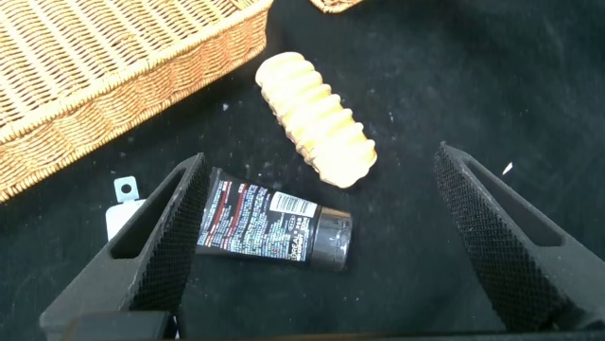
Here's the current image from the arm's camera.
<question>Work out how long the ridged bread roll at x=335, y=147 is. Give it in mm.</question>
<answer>Probably 143 millimeters.</answer>
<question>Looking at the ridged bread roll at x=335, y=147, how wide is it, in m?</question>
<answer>I'd put it at 0.062 meters.</answer>
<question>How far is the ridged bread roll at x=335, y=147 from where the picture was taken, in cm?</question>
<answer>I'd estimate 27.2 centimeters.</answer>
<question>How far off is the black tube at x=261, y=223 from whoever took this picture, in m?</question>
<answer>Estimated at 0.243 meters.</answer>
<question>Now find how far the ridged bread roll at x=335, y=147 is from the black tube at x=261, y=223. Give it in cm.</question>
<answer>9.3 centimeters or so.</answer>
